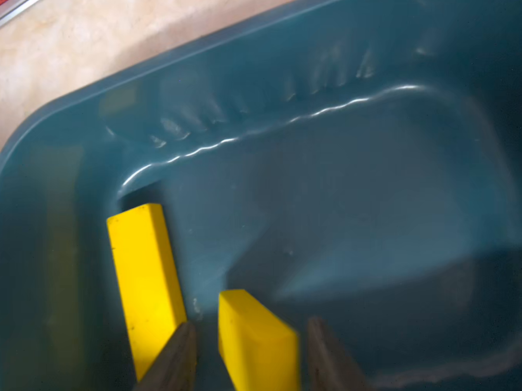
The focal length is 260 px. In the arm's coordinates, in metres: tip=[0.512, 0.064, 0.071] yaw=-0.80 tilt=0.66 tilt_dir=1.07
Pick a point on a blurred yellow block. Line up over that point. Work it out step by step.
Blurred yellow block: at (260, 356)
Spot straight below the gripper: (249, 343)
Offset right in the picture ≈ 0.006 m
Offset up in the picture ≈ 0.000 m
Picture right, in the arm's axes = (cos(yaw), sin(yaw)) = (cos(-0.80), sin(-0.80)) = (0.697, -0.717)
Picture up, in the arm's axes = (-sin(yaw), cos(yaw)) = (0.717, 0.697)
Move = offset right × picture right + offset up × picture up = 0.006 × (0.697, -0.717) + 0.000 × (0.717, 0.697) = (0.004, -0.004) m
Goal = tip + move = (0.512, 0.064) + (0.004, -0.004) = (0.516, 0.060) m
Length of the move = √(0.004² + (-0.004)²) = 0.006 m
Lined up before the move (within 0.02 m)? 0.006 < 0.02, so yes
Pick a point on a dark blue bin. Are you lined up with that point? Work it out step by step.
Dark blue bin: at (275, 67)
Spot straight below the gripper: (249, 343)
Offset right in the picture ≈ 0.009 m
Offset up in the picture ≈ 0.106 m
Picture right, in the arm's axes = (cos(yaw), sin(yaw)) = (cos(-0.80), sin(-0.80)) = (0.697, -0.717)
Picture up, in the arm's axes = (-sin(yaw), cos(yaw)) = (0.717, 0.697)
Move = offset right × picture right + offset up × picture up = 0.009 × (0.697, -0.717) + 0.106 × (0.717, 0.697) = (0.082, 0.067) m
Goal = tip + move = (0.512, 0.064) + (0.082, 0.067) = (0.594, 0.131) m
Length of the move = √(0.082² + 0.067²) = 0.106 m
Lined up (within 0.02 m)? 0.106 ≥ 0.02, so no
